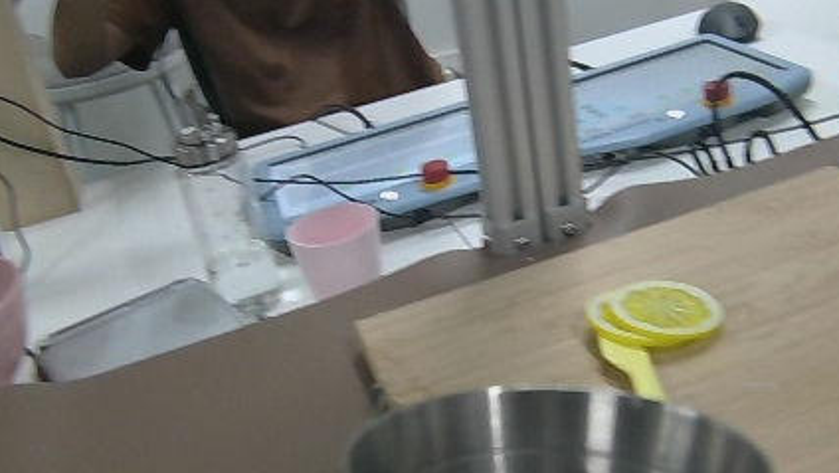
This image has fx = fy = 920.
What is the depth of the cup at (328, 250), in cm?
73.6
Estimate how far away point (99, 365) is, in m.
0.712
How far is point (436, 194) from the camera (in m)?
0.900
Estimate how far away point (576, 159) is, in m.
0.587
